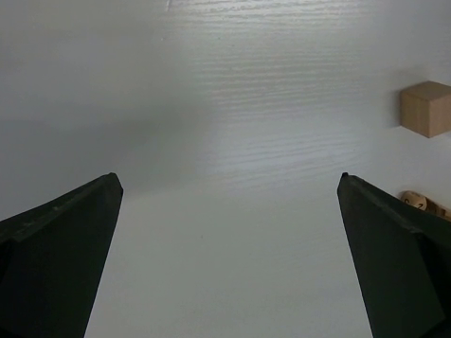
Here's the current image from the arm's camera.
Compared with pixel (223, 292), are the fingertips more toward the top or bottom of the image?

The fingertips are nearer the top of the image than pixel (223, 292).

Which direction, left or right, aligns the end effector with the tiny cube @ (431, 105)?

Should be right.

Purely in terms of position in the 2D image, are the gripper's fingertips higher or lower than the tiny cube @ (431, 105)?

In the 2D image, the gripper's fingertips appear lower than the tiny cube @ (431, 105).

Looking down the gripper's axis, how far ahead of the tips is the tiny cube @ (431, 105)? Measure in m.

0.098m in the pointing direction.

